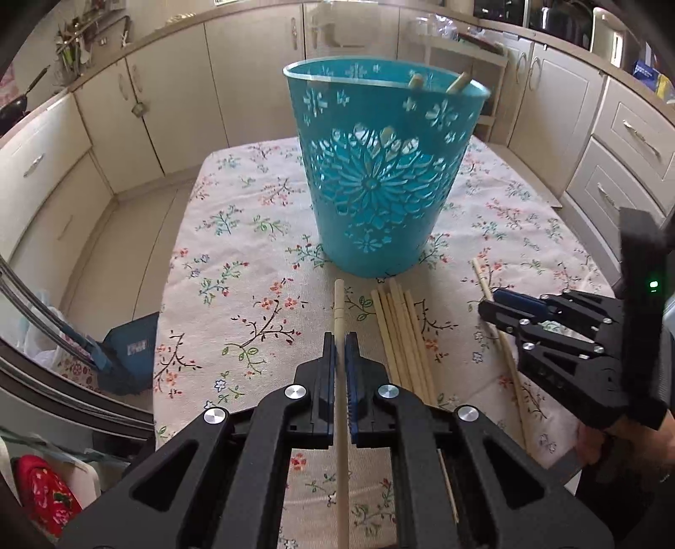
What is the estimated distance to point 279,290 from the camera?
0.692 ft

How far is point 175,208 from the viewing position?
95.8cm

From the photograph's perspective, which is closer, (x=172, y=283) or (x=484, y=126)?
(x=172, y=283)

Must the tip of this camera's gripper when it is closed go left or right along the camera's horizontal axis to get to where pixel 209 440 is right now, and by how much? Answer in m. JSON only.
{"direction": "left", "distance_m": 0.030}

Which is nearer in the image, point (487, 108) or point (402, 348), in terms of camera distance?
point (402, 348)

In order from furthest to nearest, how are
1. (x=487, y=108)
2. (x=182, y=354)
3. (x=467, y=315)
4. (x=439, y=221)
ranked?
(x=487, y=108), (x=439, y=221), (x=467, y=315), (x=182, y=354)

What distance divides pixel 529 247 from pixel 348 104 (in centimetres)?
26.3

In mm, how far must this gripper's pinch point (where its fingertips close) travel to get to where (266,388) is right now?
72

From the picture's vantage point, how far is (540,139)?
600 millimetres

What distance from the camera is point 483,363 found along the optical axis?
0.169 m

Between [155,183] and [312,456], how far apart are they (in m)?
1.397

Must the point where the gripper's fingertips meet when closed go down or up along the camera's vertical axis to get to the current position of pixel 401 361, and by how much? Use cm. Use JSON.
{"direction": "down", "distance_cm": 2.6}

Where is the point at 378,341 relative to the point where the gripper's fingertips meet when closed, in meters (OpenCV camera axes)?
(0.032, 0.015, 0.056)

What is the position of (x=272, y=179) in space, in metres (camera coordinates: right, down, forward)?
(-0.080, -0.121, 0.308)

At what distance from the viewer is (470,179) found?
0.314 meters

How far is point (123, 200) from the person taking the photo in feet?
3.385

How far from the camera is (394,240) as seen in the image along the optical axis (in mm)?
179

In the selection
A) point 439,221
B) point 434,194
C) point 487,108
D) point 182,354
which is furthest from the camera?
point 487,108

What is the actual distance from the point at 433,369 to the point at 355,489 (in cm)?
10.0

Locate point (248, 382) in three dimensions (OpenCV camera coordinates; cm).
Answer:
(-6.1, 7.6, 16.5)

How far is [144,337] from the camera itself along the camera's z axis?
0.605m

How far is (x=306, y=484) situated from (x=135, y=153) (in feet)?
4.507

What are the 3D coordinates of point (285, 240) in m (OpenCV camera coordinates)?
(-0.048, -0.032, 0.246)

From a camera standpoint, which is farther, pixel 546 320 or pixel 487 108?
pixel 487 108

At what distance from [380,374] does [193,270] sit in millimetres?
210

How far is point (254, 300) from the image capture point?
0.207 meters

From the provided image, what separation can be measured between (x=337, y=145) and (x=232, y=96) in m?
1.031
